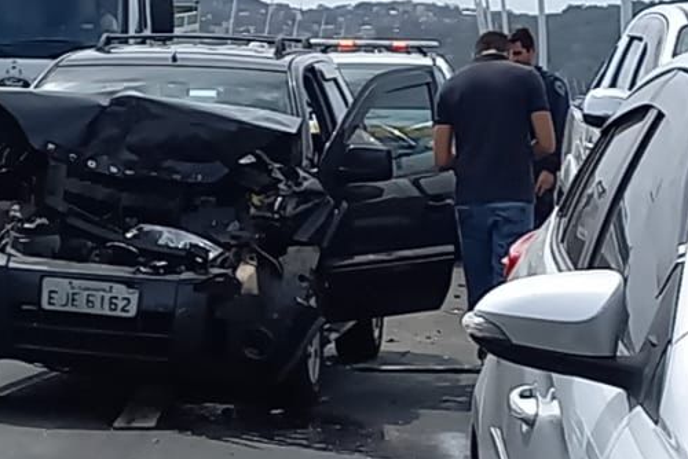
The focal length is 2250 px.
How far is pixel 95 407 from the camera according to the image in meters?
11.3

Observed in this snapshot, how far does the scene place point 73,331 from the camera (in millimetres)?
10564

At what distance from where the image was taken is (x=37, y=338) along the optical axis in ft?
34.7

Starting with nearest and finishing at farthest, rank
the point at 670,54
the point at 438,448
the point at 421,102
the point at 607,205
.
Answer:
the point at 607,205, the point at 438,448, the point at 670,54, the point at 421,102

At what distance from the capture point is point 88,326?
10.5 meters

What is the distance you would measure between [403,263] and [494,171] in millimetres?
839

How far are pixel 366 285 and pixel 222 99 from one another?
1.51 metres

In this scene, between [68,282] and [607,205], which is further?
[68,282]

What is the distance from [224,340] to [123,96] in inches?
51.1

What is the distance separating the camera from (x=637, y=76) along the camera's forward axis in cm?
1307

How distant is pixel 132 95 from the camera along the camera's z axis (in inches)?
427

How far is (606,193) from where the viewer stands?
16.7 ft

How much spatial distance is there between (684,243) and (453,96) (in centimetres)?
852

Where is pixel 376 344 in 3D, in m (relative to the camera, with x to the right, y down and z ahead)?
(0.20, 0.70, 13.79)

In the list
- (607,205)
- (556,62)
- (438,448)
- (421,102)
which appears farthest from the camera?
(556,62)

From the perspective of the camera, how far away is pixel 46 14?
23.4 metres

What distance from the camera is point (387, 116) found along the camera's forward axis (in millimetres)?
20404

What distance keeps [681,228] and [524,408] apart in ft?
2.30

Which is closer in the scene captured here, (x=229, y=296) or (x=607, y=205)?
(x=607, y=205)

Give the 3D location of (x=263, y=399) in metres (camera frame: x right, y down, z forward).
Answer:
(-0.41, 0.87, 11.49)

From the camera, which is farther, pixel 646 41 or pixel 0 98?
pixel 646 41

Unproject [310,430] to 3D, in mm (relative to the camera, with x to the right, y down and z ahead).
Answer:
(-160, 962, 10713)

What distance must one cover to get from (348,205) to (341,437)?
141 centimetres
